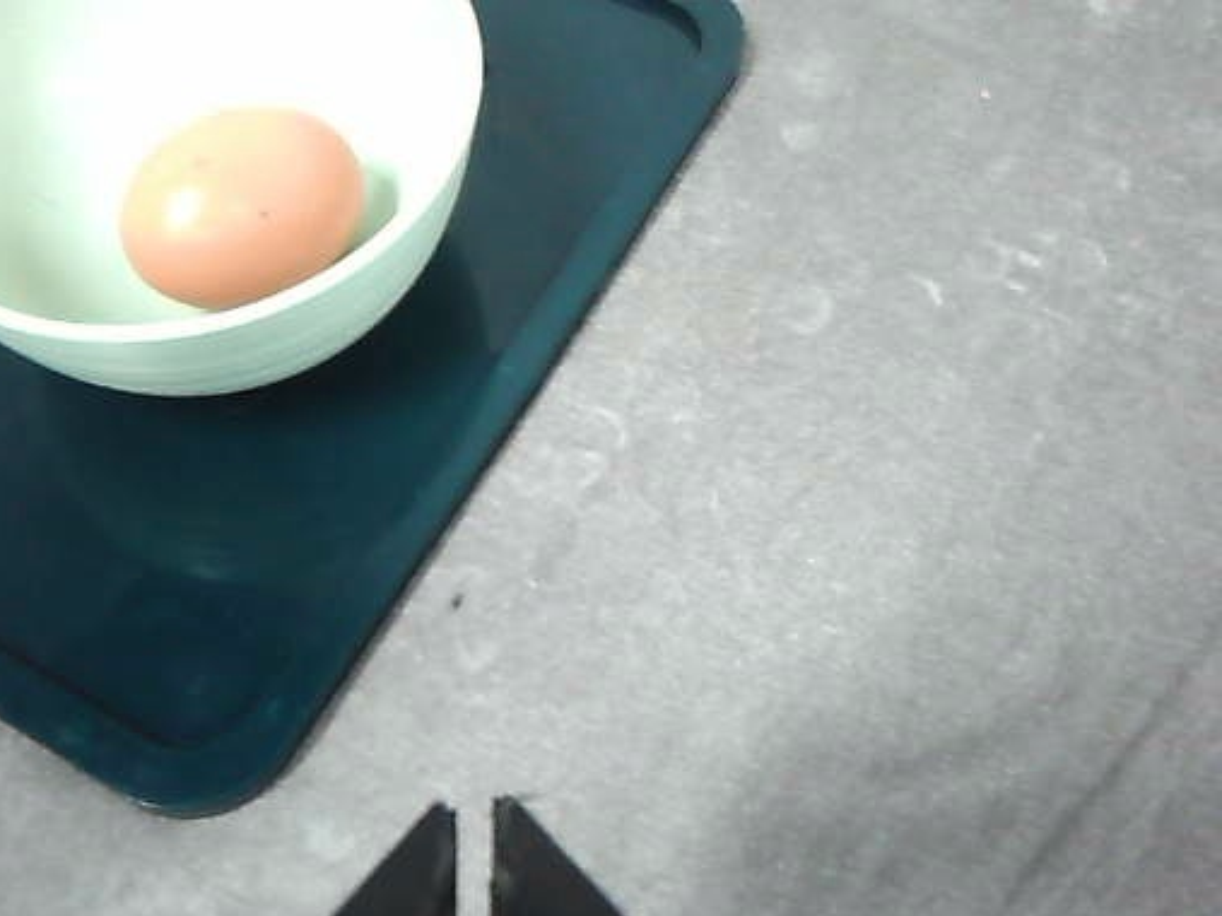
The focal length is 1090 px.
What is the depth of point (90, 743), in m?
0.231
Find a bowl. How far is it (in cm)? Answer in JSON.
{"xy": [3, 121], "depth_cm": 25.7}
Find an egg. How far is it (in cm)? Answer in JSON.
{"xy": [244, 203], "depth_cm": 24.1}
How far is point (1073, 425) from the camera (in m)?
0.260
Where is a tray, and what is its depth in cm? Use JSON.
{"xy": [153, 579], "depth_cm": 25.0}
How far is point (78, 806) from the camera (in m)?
0.234
